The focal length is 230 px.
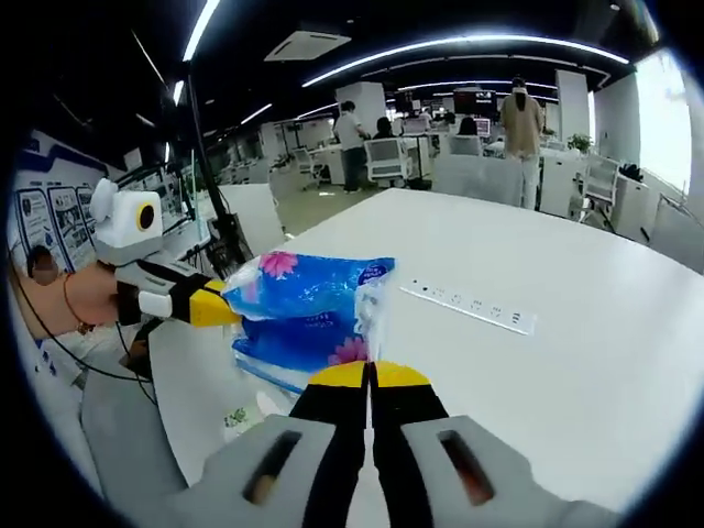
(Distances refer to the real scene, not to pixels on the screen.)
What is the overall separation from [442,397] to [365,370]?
245mm

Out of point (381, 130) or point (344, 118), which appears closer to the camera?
point (381, 130)

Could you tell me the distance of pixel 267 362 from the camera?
0.517 ft

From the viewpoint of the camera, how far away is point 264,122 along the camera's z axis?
15.312ft

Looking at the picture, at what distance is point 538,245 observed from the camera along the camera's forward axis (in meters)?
0.524

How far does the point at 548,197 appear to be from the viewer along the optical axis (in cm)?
213.0

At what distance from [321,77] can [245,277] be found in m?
5.442

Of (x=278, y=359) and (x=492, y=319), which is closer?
(x=278, y=359)

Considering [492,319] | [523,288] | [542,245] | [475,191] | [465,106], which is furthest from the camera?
[465,106]

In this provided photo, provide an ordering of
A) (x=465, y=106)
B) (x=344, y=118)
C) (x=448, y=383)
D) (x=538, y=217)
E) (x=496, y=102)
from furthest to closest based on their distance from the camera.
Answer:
(x=344, y=118) → (x=465, y=106) → (x=496, y=102) → (x=538, y=217) → (x=448, y=383)

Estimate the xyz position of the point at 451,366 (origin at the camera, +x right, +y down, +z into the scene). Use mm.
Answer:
(133, 170, 309)

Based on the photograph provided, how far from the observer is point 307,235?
31.10 inches

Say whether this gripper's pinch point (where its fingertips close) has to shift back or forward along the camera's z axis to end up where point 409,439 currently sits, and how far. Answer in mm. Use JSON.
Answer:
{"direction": "back", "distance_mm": 81}

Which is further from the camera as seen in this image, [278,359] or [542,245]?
[542,245]

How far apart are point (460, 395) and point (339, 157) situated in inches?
175.00

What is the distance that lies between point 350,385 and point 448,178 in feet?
3.610

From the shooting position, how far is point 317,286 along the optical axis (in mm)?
167

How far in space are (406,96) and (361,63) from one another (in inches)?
66.80

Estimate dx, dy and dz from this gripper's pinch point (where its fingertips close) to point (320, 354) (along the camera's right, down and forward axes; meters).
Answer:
(-0.041, 0.010, 0.014)

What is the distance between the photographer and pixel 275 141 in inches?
196.64

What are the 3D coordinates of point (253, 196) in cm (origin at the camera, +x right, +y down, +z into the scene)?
(-102.7, -54.7, 192.3)

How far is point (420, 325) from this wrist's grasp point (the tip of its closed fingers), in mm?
287

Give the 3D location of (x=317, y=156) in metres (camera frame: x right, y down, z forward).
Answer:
(-0.995, -2.074, 4.494)

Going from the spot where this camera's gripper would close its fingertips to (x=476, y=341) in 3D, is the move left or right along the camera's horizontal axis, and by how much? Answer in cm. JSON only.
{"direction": "right", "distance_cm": 17.5}

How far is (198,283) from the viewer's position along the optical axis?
170 millimetres

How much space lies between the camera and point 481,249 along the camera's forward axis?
22.12 inches

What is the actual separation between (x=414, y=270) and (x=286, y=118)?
588.6 cm
